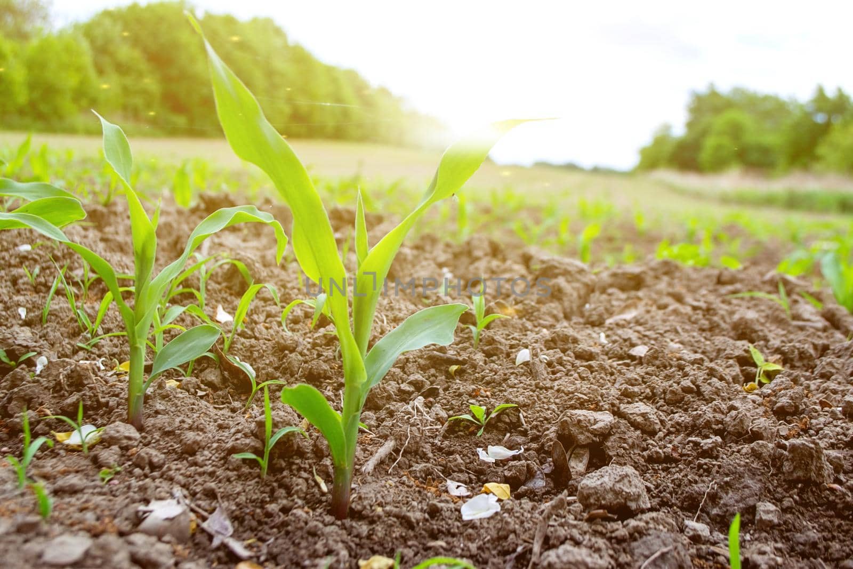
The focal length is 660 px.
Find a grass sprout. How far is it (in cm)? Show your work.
Position in the image: (268, 432)
Edge pixels: (261, 477), (278, 381)
Size in the image = √((278 − 261)² + (477 − 381)²) = 97 px
True size ≈ 4.2 cm
Distance from the camera = focal length × true size ÷ size in the image = 660 × 4.2 ÷ 97 = 28.6 cm
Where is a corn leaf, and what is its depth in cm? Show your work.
Position in the image: (297, 195)
Edge pixels: (187, 14), (355, 431)
Size in the image = √((355 − 187)² + (431 − 14)²) = 450 px
True size ≈ 16.4 cm
Distance from the camera = focal length × true size ÷ size in the image = 660 × 16.4 ÷ 450 = 24.1 cm
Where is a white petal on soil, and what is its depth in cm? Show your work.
Position in the image: (166, 520)
Edge pixels: (137, 511), (190, 525)
Size in the image = √((190 − 137)² + (525 − 511)²) = 55 px
True size ≈ 2.1 cm
Distance from the camera = focal length × true size ÷ size in the image = 660 × 2.1 ÷ 55 = 25.2 cm
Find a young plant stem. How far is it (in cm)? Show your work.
Position in the image: (136, 385)
Edge pixels: (135, 427), (137, 344)
Size in the image = √((137 − 135)² + (427 − 344)²) = 83 px
True size ≈ 3.9 cm
Distance from the camera = focal length × true size ÷ size in the image = 660 × 3.9 ÷ 83 = 31.0 cm
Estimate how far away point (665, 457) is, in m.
0.339
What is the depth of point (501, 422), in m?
0.356
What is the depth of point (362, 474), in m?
0.305
